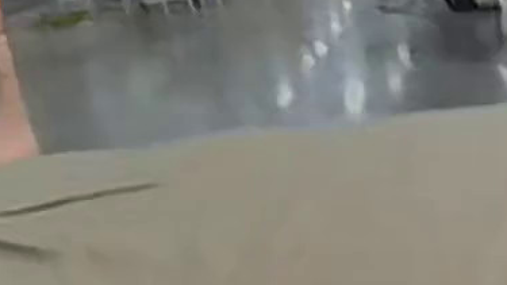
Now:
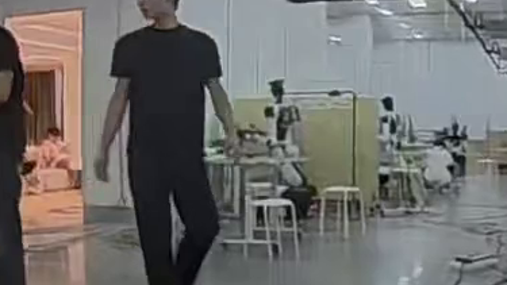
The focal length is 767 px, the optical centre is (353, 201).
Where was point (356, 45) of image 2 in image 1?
out of view
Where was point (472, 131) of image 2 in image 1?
out of view
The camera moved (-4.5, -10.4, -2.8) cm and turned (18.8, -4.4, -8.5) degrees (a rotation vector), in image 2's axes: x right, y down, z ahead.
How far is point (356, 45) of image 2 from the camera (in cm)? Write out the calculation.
Same point in image 1: out of view, so can't triangulate
Depth ≈ 782.3 cm
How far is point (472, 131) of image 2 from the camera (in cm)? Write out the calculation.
Same point in image 1: out of view, so can't triangulate
Depth ≈ 785.1 cm
